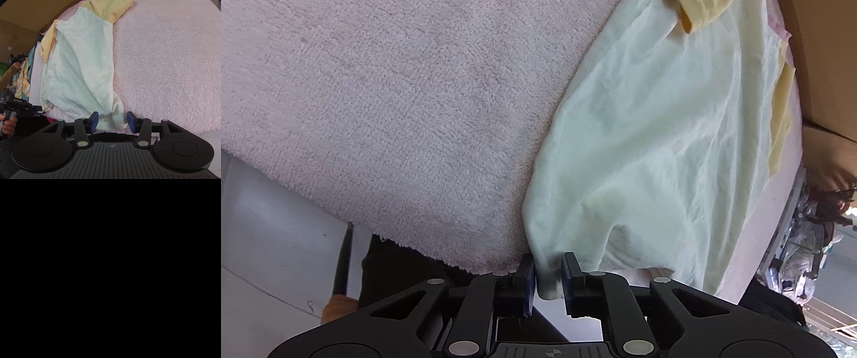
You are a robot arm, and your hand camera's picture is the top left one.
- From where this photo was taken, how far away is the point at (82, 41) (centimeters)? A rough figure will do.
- 23 centimeters
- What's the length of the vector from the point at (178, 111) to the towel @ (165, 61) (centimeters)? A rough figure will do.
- 8 centimeters
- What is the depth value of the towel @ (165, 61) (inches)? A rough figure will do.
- 6 inches
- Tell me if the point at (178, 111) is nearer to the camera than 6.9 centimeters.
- no
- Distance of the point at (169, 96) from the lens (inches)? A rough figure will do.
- 6 inches
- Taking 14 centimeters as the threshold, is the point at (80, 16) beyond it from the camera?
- yes
